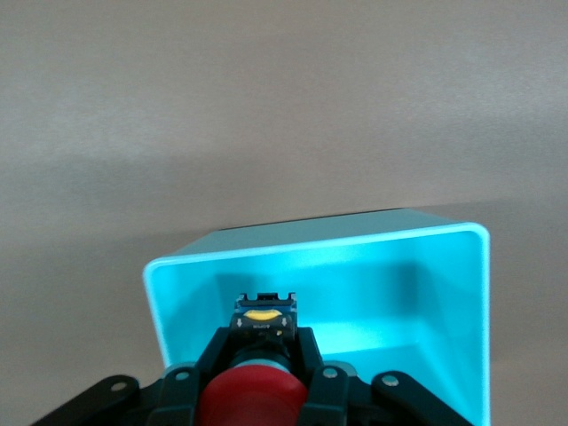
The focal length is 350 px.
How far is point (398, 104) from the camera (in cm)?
19.2
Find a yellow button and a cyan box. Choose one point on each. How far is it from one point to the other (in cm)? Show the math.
Yellow button: pixel (257, 315), depth ~ 14.4 cm
Cyan box: pixel (389, 284), depth ~ 21.3 cm
Difference across the image ~ 7.6 cm
Depth difference = 21.3 - 14.4 = 6.9 cm
Straight-line distance = sqrt(difference across the image**2 + depth difference**2) = sqrt(7.6**2 + 6.9**2) = 10.3 cm
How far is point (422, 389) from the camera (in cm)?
10.6
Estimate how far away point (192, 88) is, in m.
0.193
